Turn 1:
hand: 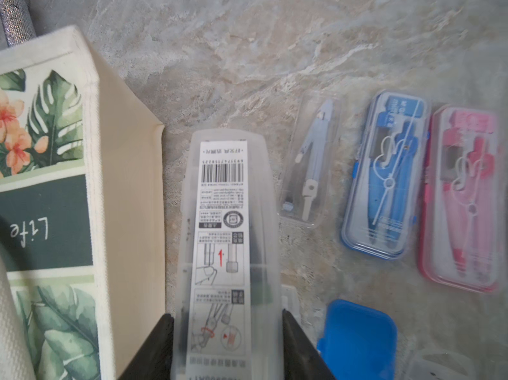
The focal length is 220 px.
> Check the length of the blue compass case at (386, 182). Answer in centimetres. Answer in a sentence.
I'd put the blue compass case at (386, 182) at 15.7 cm.
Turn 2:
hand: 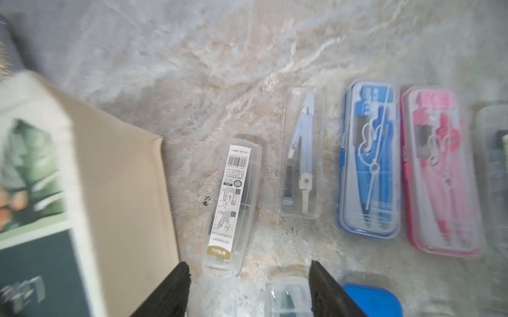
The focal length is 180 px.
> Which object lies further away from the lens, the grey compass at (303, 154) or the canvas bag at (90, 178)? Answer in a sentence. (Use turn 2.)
The grey compass is farther.
